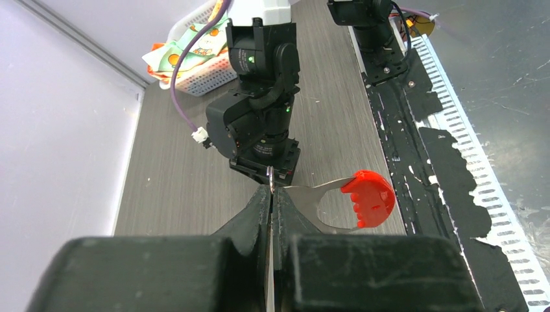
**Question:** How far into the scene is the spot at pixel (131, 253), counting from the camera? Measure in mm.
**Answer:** Close to 34 mm.

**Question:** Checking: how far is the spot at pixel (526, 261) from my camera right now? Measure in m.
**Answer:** I'd say 0.323 m.

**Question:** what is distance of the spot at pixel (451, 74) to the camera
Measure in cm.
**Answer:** 45.8 cm.

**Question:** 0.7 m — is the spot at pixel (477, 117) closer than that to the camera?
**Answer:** Yep.

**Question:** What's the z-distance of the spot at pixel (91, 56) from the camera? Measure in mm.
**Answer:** It's roughly 870 mm from the lens.

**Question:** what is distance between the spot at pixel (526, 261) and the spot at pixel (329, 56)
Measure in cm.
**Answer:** It's about 47.9 cm.

